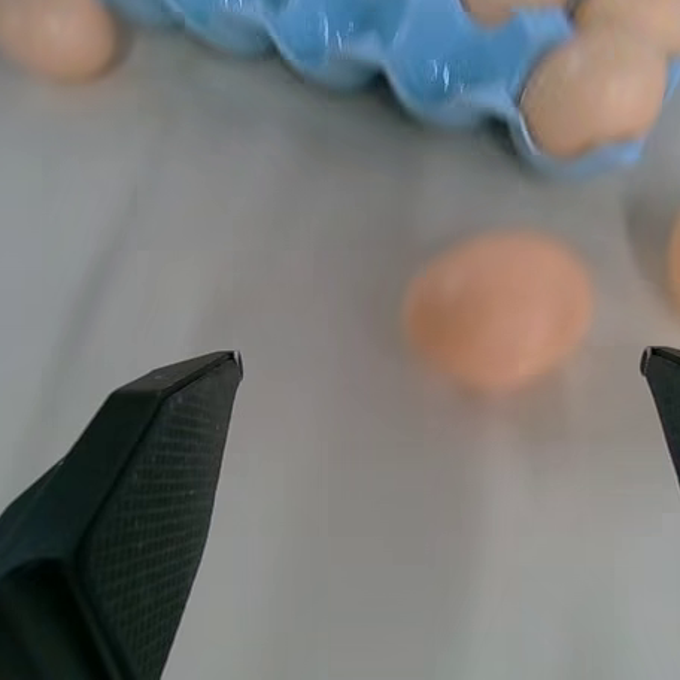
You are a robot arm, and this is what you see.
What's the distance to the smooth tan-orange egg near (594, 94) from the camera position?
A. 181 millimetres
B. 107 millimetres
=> A. 181 millimetres
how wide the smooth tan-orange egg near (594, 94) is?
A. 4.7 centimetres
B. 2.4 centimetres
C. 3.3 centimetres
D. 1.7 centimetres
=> A. 4.7 centimetres
